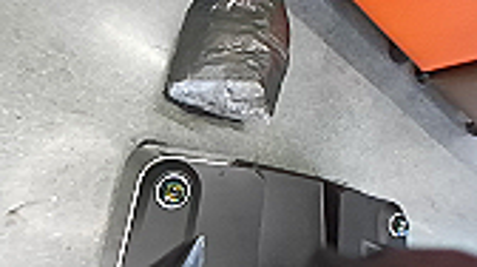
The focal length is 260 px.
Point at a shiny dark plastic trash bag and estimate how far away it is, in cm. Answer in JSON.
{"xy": [228, 63], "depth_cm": 52.3}
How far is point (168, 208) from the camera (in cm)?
41.0
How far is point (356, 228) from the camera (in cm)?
57.9
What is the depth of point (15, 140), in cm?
57.8
